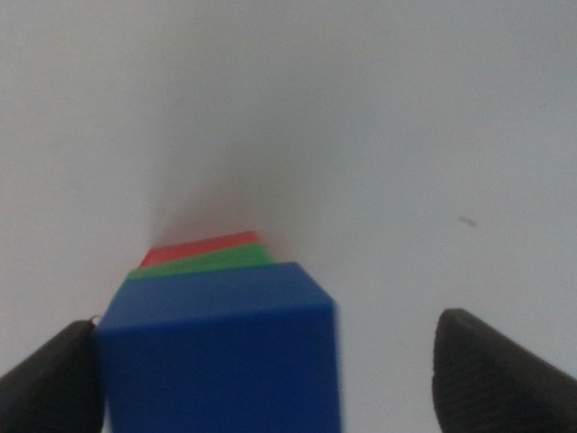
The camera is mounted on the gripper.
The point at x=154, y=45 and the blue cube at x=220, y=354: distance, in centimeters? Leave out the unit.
16.0
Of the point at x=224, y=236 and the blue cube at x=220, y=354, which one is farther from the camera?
point at x=224, y=236
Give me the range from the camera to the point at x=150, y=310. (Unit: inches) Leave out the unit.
5.3
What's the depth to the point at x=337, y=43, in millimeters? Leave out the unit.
252
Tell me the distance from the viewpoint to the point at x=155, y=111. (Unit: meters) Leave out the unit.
0.239
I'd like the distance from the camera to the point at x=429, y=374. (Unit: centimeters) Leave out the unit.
27.6
